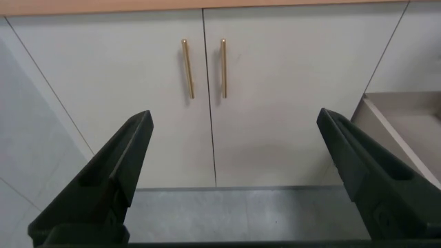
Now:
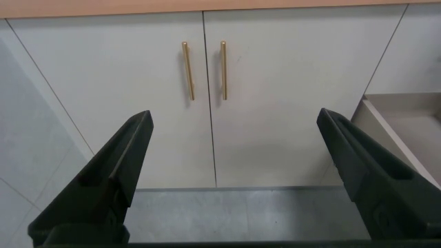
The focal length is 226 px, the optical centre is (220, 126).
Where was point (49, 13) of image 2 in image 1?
[48, 11]
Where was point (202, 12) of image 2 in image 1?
[202, 9]
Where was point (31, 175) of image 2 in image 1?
[30, 174]
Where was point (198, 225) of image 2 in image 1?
[197, 225]
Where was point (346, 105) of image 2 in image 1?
[347, 105]
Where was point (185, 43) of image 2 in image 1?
[185, 41]
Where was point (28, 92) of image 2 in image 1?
[27, 91]
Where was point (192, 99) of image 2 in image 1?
[192, 98]
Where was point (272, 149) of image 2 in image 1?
[272, 149]
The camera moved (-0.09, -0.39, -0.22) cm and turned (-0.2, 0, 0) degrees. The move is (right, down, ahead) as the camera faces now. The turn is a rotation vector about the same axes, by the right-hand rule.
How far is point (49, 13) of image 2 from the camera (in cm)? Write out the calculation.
In image 1: (48, 11)
Lens distortion: small
Without the rotation = (48, 11) rotated by (0.2, 0, 0) degrees = (48, 10)
Parallax in y = 10 - 13 = -3 px, too small to triangulate
Depth by eye: about 42.0 cm
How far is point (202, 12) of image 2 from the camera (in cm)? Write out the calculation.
In image 1: (202, 9)
Lens distortion: small
Without the rotation = (202, 9) rotated by (0.2, 0, 0) degrees = (202, 8)
Parallax in y = 8 - 12 = -4 px, too small to triangulate
Depth by eye: about 42.4 cm
